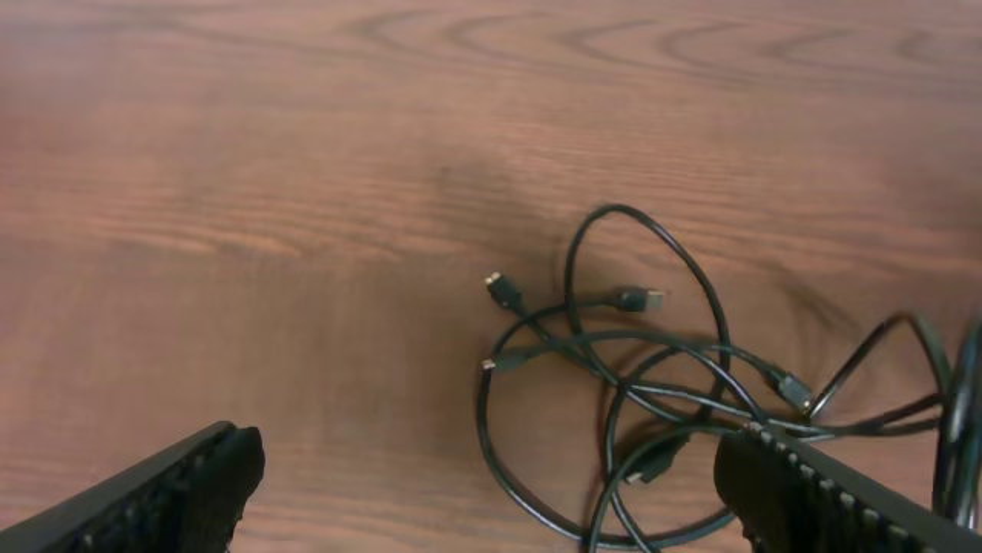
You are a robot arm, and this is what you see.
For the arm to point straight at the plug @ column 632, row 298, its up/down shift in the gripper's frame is 0.090 m down.
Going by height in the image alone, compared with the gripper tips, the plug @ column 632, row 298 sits higher.
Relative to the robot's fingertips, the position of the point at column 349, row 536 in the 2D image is lower.
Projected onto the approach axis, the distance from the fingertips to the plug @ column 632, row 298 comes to 0.228 m.
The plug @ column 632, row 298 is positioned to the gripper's right.
